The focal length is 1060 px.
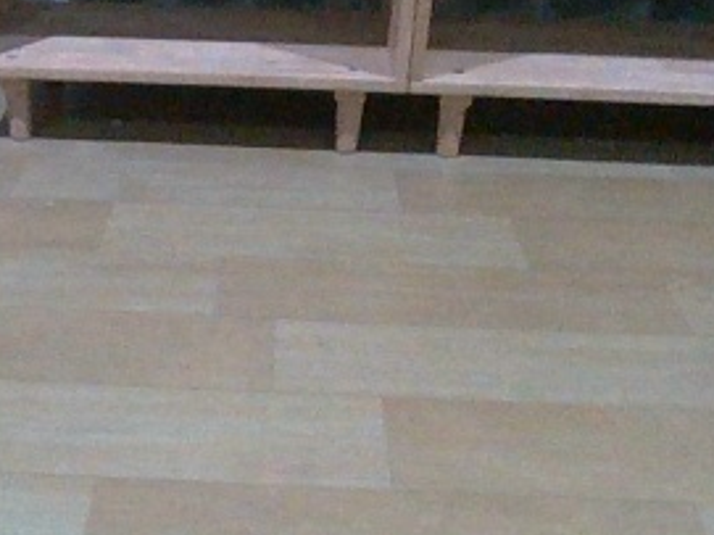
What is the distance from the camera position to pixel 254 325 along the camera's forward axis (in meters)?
1.057

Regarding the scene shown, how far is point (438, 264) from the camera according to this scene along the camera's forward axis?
1.202 m

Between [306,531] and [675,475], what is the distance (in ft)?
1.064

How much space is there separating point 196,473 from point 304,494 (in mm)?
91

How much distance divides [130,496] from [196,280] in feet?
1.116

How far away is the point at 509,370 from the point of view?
1.032 metres

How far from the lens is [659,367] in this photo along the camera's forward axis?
106.1cm

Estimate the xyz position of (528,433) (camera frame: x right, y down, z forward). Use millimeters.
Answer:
(149, 147, 950)

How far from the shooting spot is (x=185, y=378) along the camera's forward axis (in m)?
0.970

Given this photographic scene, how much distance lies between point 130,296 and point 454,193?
47.7cm

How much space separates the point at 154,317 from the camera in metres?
1.049

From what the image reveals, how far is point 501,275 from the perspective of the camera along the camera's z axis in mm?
1191

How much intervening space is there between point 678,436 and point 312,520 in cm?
35.0

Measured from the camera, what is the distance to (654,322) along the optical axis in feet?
3.725

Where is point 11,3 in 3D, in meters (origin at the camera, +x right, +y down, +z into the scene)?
(-0.530, -0.406, 1.575)

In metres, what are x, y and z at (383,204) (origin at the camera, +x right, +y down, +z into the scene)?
(0.030, -0.078, 1.329)

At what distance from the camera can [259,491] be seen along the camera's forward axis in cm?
85.0

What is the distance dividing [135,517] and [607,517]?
0.377 m
